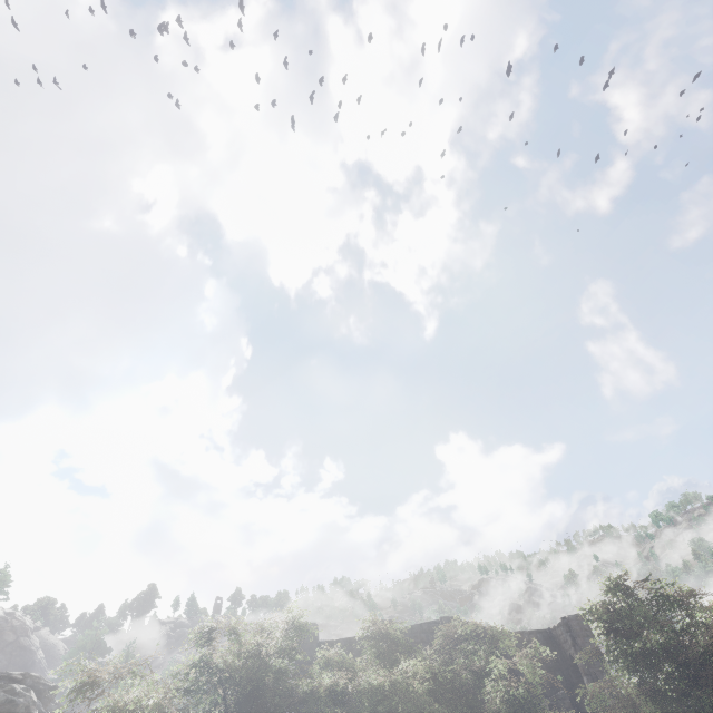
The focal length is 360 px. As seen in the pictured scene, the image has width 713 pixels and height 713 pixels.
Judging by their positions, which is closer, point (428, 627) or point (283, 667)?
point (283, 667)

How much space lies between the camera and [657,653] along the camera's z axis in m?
14.6

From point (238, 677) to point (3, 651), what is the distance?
61.5 meters

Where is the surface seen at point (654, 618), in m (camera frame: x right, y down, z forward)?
(12.59, 11.09, 15.06)

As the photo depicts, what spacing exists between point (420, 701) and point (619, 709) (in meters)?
6.73

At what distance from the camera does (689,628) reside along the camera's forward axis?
582 inches

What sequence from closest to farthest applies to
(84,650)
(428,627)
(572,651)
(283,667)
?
(283,667) → (428,627) → (572,651) → (84,650)

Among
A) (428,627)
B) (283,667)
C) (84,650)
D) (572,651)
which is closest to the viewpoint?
(283,667)

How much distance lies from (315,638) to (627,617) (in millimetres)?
17286

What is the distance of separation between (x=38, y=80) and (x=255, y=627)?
98.2 metres

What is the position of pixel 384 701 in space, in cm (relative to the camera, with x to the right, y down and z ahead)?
(99, 1207, 1248)

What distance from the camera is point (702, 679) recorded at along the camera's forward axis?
41.6 feet

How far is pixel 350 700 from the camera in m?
12.8

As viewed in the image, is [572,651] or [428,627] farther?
[572,651]

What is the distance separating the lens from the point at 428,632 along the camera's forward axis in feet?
74.6

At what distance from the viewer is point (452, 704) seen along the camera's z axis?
41.5ft

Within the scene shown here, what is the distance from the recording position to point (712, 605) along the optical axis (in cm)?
1730

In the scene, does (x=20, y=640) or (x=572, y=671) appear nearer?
(x=572, y=671)

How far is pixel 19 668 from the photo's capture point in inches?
1922

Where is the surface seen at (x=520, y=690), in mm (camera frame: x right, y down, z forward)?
(5726, 11626, 12422)

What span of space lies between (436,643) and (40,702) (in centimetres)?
2051

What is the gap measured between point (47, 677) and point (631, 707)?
73.7m

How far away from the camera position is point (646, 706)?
39.8ft
